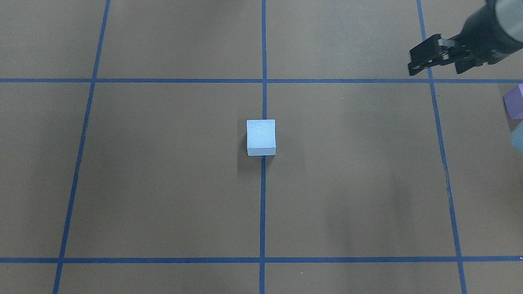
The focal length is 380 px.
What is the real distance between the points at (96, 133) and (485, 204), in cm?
86.0
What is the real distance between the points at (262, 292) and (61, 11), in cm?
83.6
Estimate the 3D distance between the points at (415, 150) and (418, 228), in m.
0.169
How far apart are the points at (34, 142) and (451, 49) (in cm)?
99.7
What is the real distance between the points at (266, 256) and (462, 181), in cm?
44.9
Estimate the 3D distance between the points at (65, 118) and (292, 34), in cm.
56.6
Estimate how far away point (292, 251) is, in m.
0.766
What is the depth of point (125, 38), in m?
0.936
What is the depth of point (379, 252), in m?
0.764
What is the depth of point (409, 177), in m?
0.821
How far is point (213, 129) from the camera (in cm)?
85.6
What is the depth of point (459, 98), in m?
0.891
